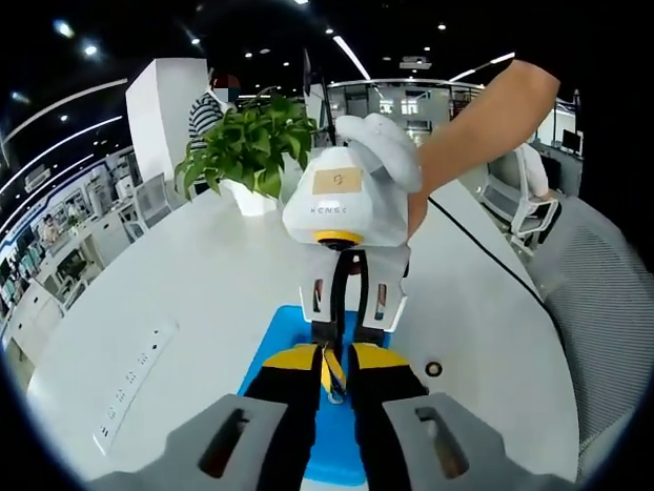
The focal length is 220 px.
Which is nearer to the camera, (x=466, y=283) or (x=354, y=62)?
(x=466, y=283)

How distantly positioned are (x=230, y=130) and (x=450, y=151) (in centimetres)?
49.7

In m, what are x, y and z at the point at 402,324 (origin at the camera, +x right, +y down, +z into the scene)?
(0.093, 0.098, 0.252)

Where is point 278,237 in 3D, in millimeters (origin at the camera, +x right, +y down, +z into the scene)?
(-109, -19, 486)

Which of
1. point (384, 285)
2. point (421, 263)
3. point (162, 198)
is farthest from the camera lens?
point (162, 198)

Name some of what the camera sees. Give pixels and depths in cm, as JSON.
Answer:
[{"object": "tweezers", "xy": [331, 372], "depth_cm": 15.7}]

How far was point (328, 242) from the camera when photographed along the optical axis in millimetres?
119

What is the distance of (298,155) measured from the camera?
0.510 metres

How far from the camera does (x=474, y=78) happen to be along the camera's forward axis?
3.603m

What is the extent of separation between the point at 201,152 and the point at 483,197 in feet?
5.445

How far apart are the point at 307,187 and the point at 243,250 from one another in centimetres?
38.9

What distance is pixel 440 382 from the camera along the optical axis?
0.579 feet

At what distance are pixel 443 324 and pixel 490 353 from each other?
76 millimetres

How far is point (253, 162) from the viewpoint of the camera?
484mm

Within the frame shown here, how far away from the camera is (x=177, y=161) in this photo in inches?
90.16

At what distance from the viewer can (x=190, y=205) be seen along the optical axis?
2.874 feet

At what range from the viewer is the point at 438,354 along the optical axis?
8.05 inches

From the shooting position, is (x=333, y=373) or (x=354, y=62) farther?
(x=354, y=62)
